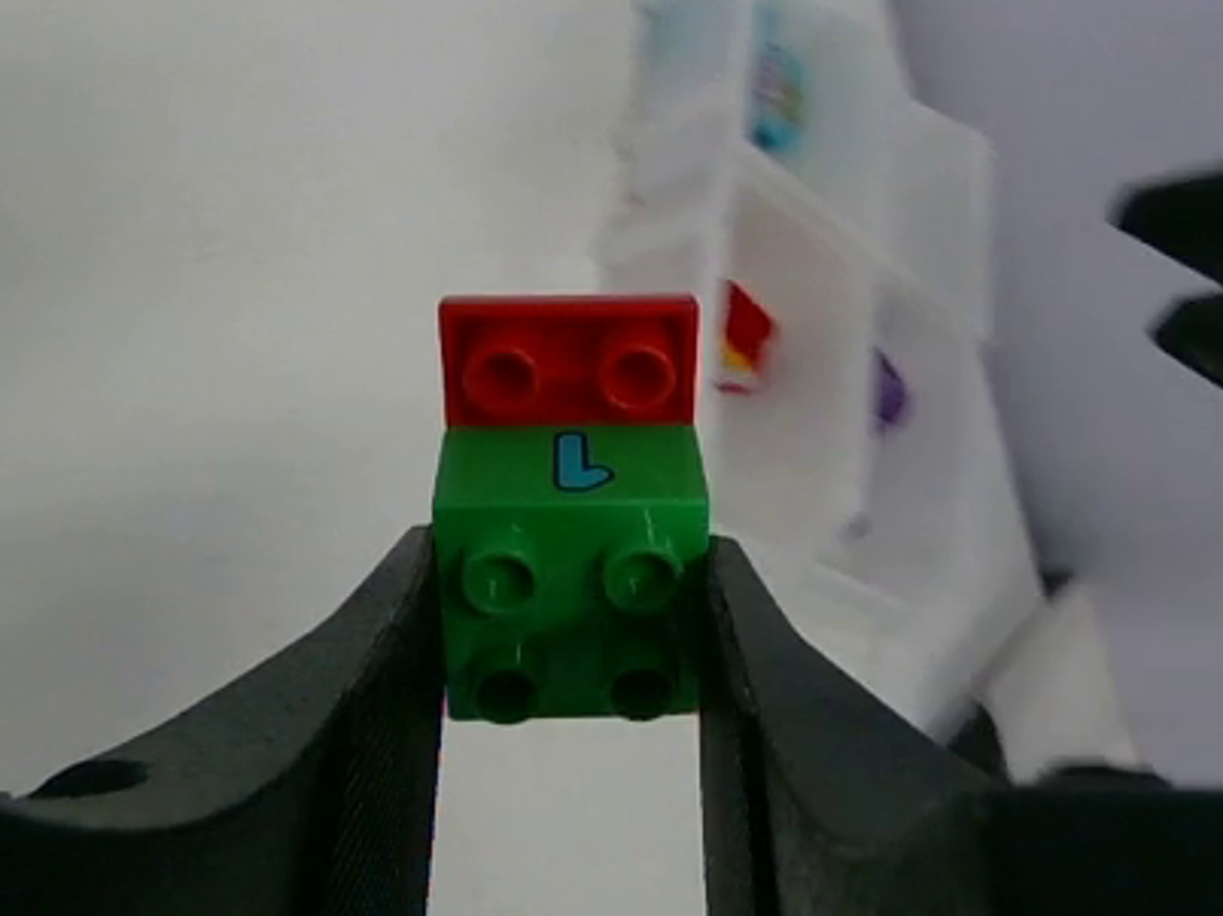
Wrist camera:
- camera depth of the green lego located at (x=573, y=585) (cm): 12.2
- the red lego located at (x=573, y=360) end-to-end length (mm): 32
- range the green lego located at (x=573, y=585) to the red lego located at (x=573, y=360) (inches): 1.4
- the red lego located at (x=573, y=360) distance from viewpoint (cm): 14.9
